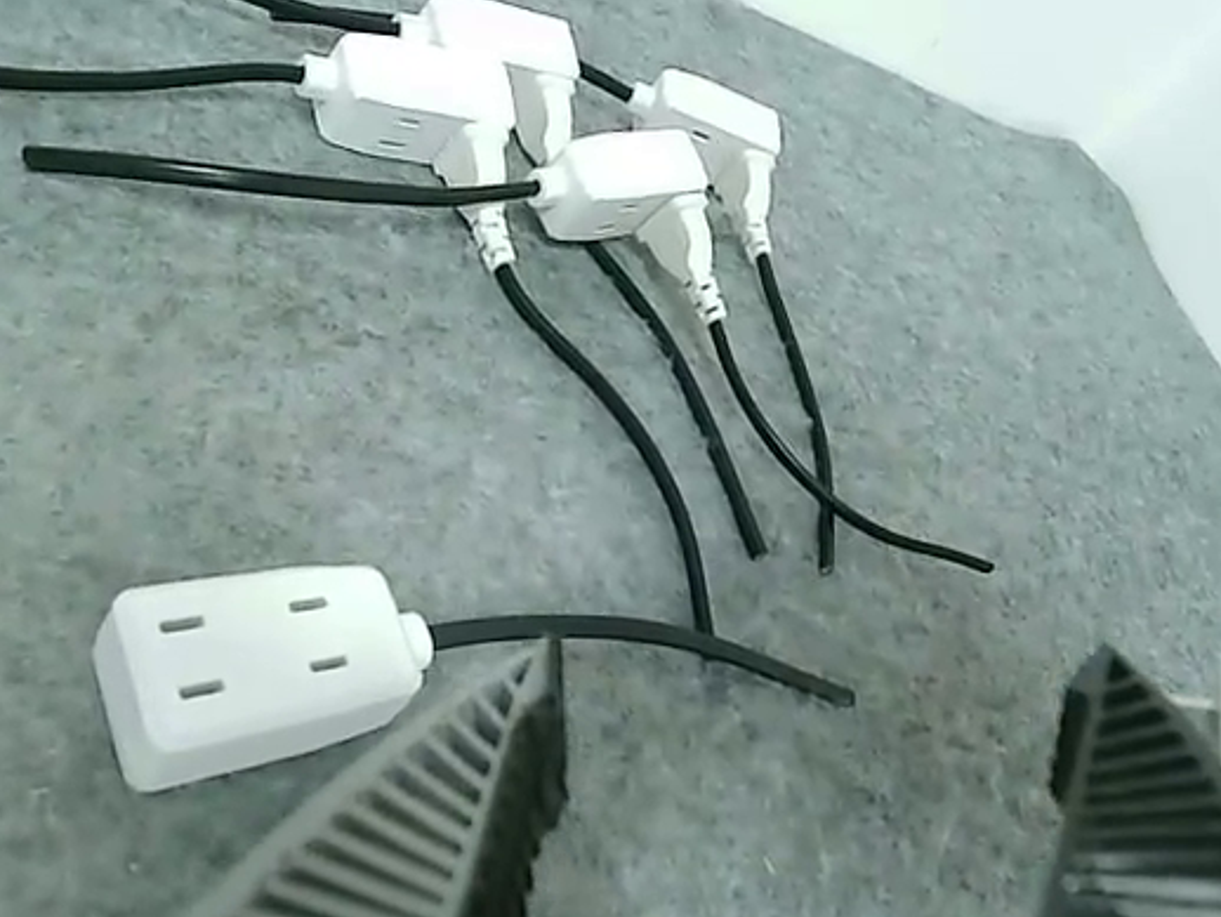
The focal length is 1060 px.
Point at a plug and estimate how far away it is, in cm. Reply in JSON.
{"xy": [529, 43], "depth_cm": 32.6}
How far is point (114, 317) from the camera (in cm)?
22.8
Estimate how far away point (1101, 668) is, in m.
0.113
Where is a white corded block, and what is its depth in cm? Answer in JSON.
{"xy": [258, 668], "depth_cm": 18.3}
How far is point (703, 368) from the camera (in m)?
0.341
